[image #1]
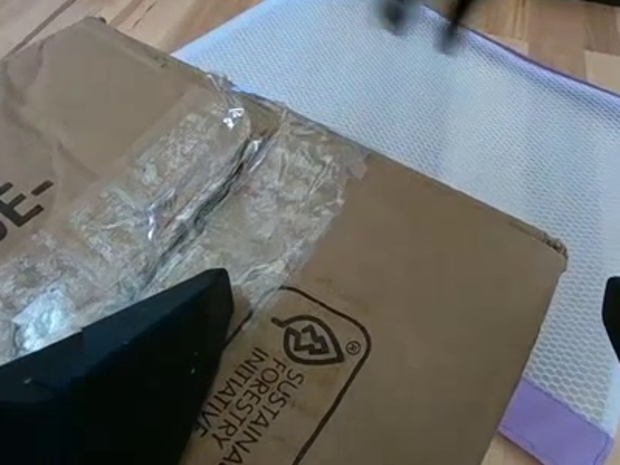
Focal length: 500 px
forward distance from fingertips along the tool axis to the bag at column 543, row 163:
0.215 m.
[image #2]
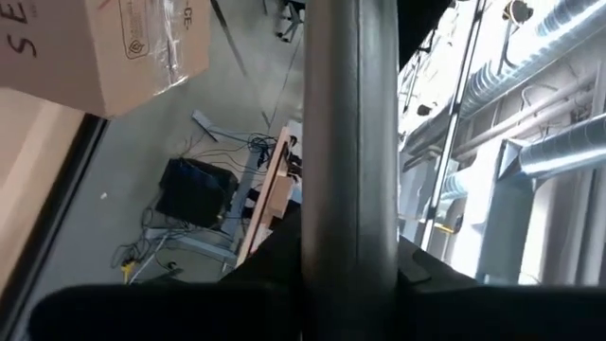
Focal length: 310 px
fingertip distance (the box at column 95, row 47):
0.216 m.
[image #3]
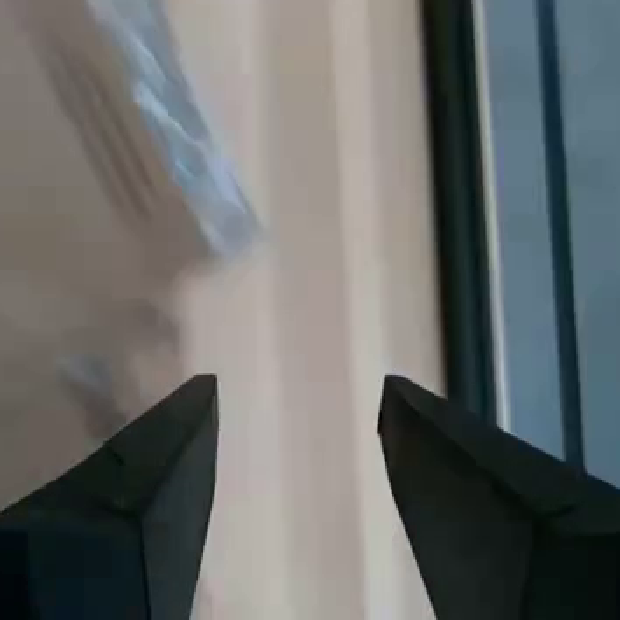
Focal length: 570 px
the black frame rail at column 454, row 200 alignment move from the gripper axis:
Right: 0.101 m / up: 0.001 m.
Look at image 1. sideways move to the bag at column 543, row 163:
Right: 0.105 m.
